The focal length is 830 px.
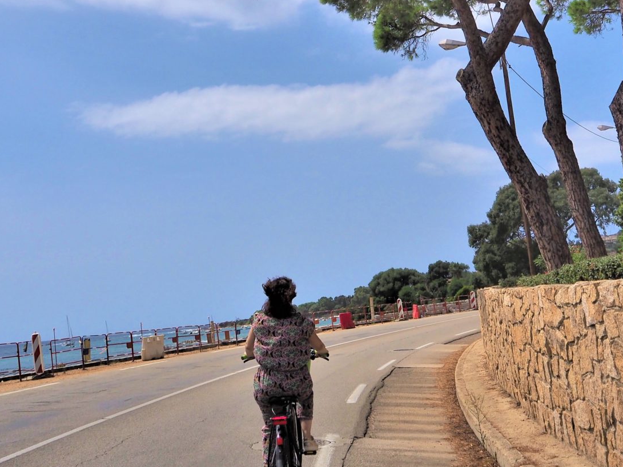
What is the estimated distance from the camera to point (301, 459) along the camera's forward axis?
7239mm

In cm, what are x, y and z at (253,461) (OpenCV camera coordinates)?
(-60, 235, 872)

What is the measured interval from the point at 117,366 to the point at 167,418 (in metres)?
17.2

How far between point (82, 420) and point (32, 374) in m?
14.1

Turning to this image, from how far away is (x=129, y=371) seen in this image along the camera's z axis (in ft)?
81.1

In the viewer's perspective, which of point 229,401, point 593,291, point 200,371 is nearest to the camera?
point 593,291

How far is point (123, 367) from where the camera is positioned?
89.2 feet

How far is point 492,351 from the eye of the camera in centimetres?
1415

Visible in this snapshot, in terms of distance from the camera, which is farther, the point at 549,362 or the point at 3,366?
the point at 3,366

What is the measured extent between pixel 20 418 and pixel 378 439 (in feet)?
21.5

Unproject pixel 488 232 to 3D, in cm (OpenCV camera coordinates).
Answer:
(1533, -14, 7152)

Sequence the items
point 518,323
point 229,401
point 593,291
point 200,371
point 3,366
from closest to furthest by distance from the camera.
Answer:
point 593,291 → point 518,323 → point 229,401 → point 200,371 → point 3,366

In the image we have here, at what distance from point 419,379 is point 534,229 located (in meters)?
3.97

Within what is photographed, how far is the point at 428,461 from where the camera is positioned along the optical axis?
871 centimetres

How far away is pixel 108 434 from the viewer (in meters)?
11.1

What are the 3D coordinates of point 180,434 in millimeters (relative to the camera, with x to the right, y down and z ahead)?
(-1666, 2555, 10771)

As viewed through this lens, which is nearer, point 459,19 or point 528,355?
point 528,355

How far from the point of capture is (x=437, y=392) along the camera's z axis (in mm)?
14497

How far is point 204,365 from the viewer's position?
24388mm

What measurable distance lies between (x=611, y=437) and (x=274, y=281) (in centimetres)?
296

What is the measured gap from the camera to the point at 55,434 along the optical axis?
1137 cm

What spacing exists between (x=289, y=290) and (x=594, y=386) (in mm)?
2646
